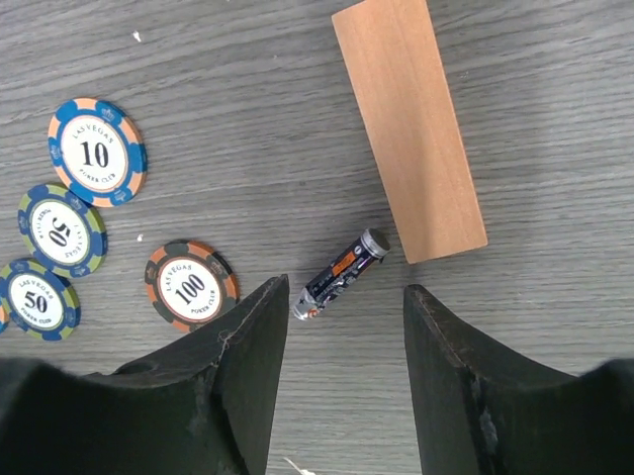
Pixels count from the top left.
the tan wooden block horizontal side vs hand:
right
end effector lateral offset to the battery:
left 0.1 cm
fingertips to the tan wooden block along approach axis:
2.2 cm
